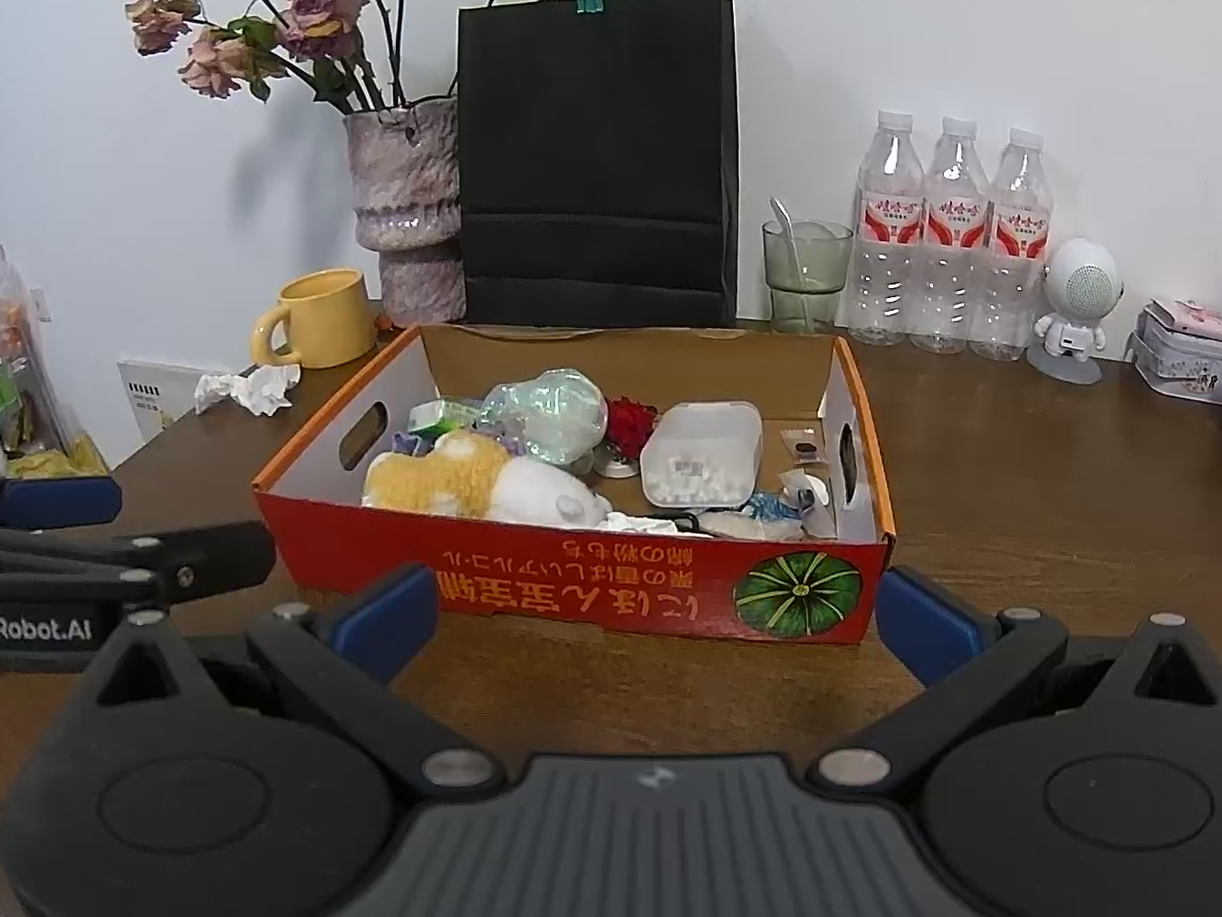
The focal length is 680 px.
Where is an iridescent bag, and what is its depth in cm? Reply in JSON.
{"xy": [554, 415], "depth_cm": 38.5}
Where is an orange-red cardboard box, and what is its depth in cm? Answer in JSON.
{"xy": [568, 583], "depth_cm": 31.3}
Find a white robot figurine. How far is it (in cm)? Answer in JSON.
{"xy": [1075, 311], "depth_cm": 55.2}
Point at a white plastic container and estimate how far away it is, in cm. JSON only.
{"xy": [704, 451], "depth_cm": 38.1}
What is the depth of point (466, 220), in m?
0.611
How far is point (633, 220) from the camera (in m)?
0.575
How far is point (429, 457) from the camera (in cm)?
36.1
